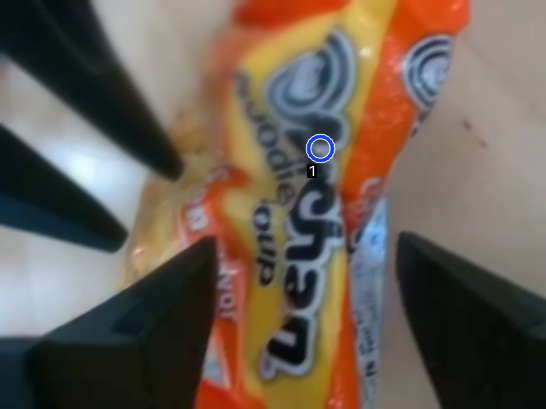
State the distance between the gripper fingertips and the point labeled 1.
36 millimeters
